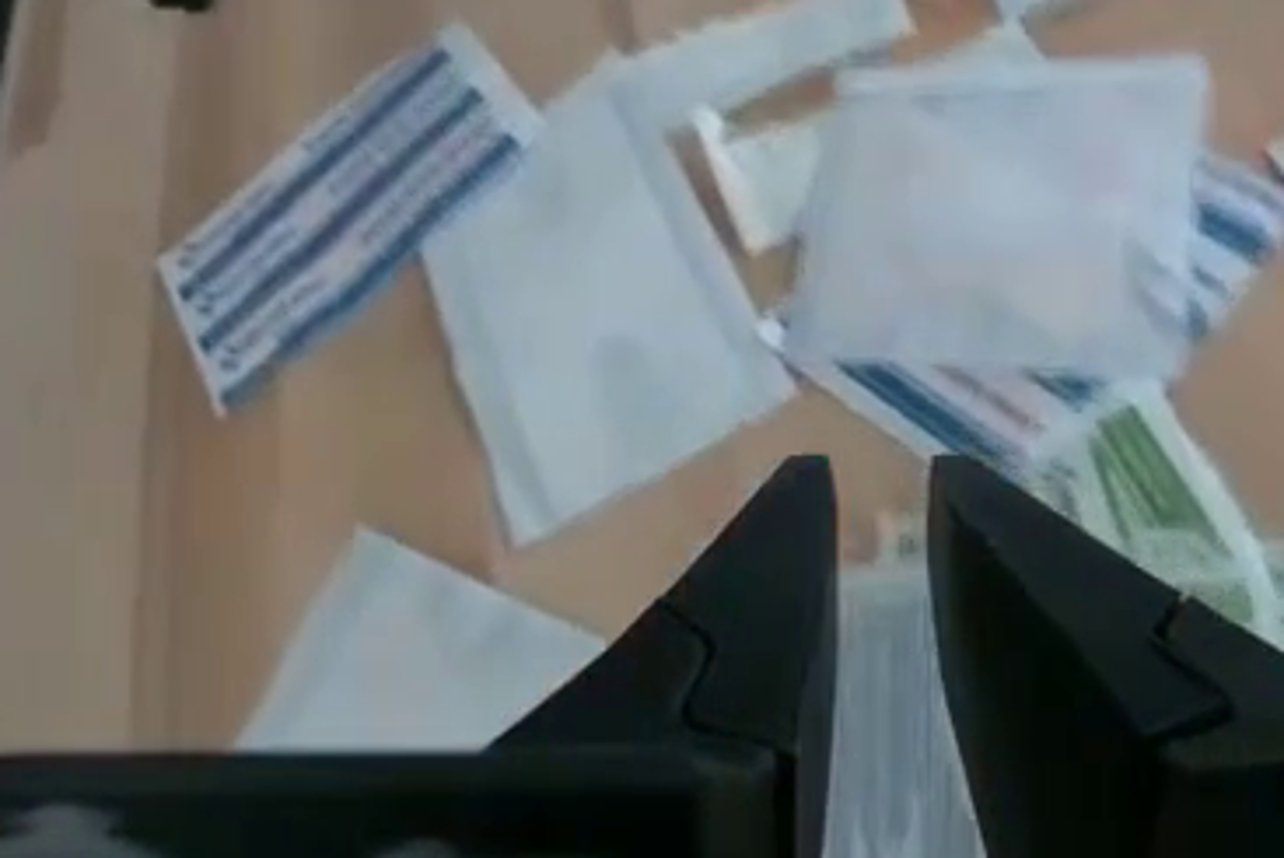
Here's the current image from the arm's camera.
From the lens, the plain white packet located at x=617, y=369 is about 20.0 centimeters away.
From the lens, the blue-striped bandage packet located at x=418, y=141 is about 24.4 centimeters away.
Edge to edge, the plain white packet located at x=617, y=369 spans 5.4 centimeters.
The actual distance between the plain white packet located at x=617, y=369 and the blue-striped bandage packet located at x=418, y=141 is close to 8.1 centimeters.
